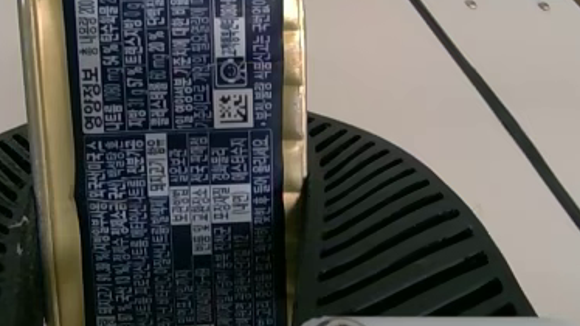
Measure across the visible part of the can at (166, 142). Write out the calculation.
Physical span ≈ 4.6 cm
Endpoints: (33, 154), (304, 130)
Span in the image = sqrt((304 - 33)^2 + (154 - 130)^2) = 272 px
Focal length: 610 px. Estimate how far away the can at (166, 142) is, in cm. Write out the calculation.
Distance = focal length * physical span / span in the image = 610 * 4.6 / 272 = 10.3 cm
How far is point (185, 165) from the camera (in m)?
0.104
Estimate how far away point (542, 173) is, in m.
0.538
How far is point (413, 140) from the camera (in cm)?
51.1
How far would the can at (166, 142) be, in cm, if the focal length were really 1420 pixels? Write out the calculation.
Distance = focal length * physical span / span in the image = 1420 * 4.6 / 272 = 24.0 cm
